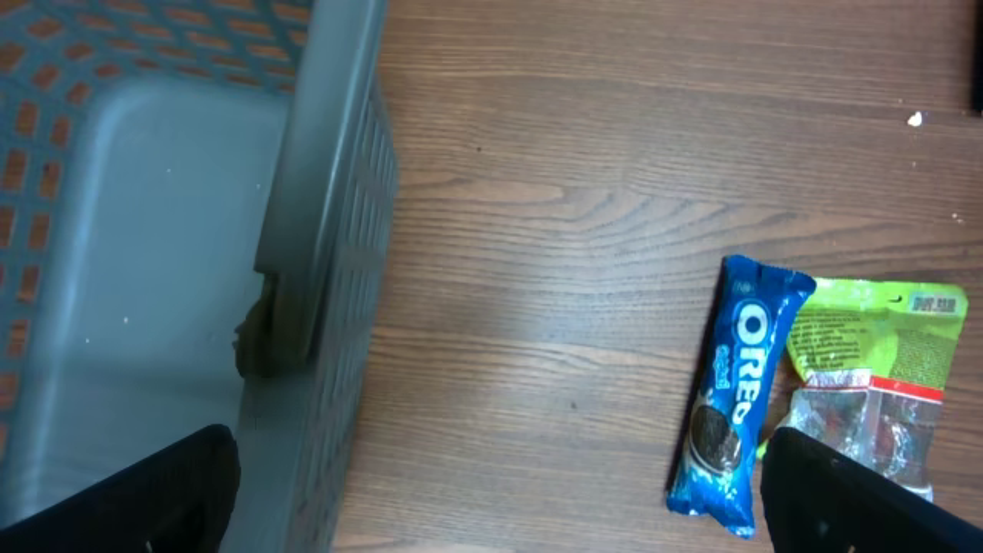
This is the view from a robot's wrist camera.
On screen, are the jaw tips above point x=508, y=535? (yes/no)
Yes.
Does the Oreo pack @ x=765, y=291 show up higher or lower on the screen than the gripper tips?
Higher.
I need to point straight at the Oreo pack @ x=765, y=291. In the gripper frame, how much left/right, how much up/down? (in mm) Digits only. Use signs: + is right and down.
[200, 97]
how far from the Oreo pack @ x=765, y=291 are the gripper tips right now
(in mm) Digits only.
336
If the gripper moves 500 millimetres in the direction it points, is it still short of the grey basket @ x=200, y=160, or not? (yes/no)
No.
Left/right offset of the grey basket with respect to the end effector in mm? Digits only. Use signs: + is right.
-227
